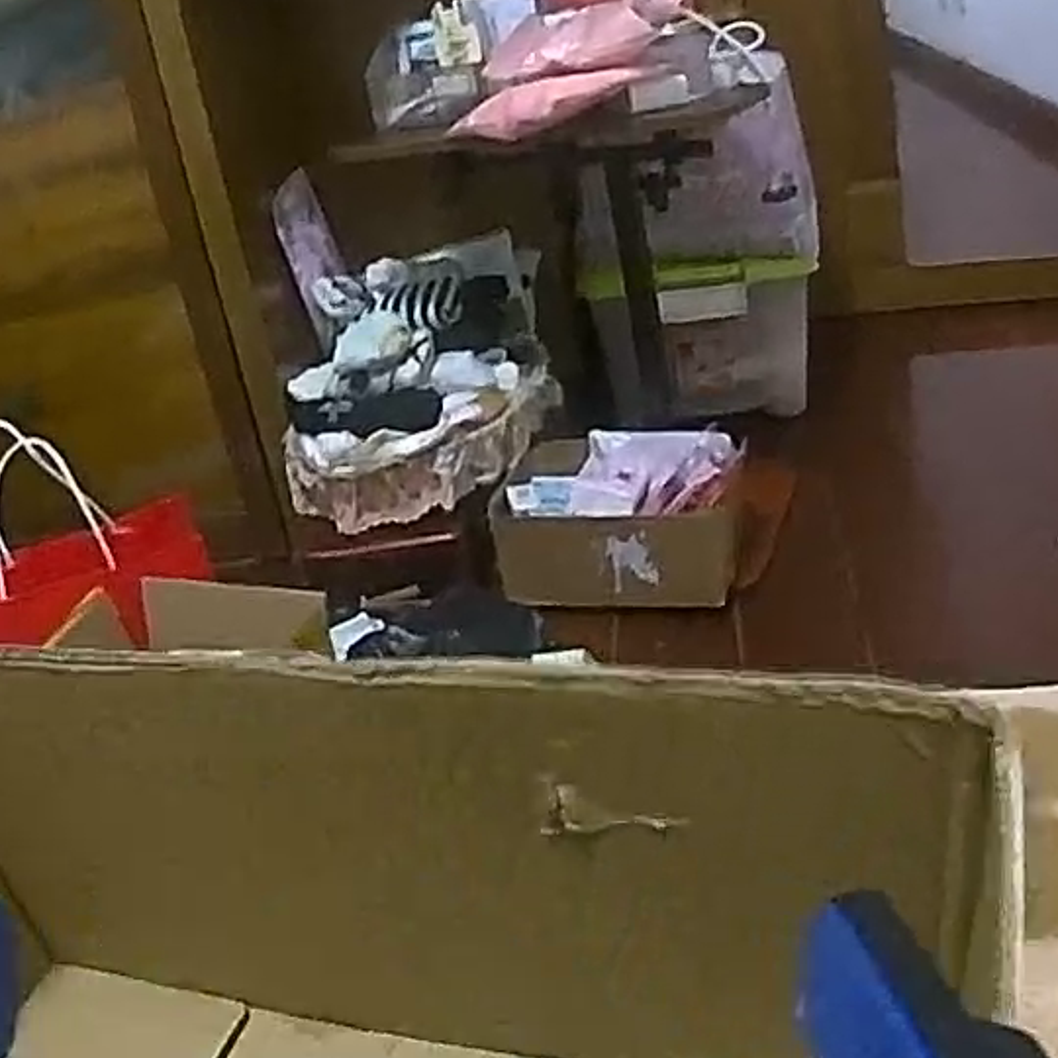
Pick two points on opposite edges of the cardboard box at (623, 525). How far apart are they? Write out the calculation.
Actual size ≈ 24.5 cm
Opposite edges: (490, 525), (741, 525)
Apparent size = 741 − 490 = 251 px
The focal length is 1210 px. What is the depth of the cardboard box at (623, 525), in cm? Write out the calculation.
Depth = focal length × actual size ÷ apparent size = 1210 × 24.5 ÷ 251 = 118.1 cm
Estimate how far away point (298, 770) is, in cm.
23.5
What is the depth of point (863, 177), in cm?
166.4
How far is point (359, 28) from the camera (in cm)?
131.2
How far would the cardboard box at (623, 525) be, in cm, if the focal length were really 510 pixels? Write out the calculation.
Depth = focal length × actual size ÷ apparent size = 510 × 24.5 ÷ 251 = 49.8 cm
